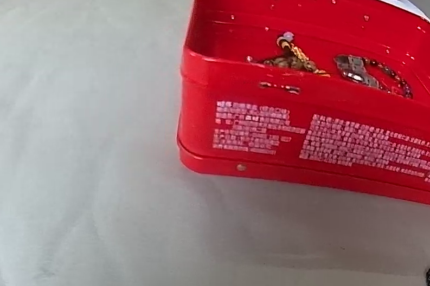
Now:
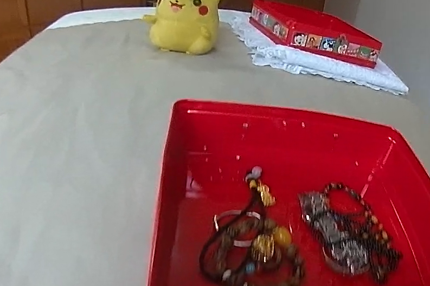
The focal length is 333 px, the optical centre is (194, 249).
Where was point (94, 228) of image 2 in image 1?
[112, 66]
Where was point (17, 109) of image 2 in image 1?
[33, 2]
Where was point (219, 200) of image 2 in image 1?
[249, 52]
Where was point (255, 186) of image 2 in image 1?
[288, 46]
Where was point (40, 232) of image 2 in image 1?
[51, 73]
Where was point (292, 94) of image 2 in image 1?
hidden
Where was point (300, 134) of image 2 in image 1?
[330, 11]
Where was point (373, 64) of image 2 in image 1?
out of view
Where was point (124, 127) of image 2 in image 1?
[146, 4]
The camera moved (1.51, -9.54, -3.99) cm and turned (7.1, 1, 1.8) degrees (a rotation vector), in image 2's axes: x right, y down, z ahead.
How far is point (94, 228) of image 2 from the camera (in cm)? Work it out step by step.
In image 1: (112, 66)
Lens distortion: too large to triangulate
Estimated depth: about 28.4 cm
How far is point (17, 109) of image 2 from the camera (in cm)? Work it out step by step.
In image 1: (33, 2)
Lens distortion: too large to triangulate
Estimated depth: about 41.5 cm
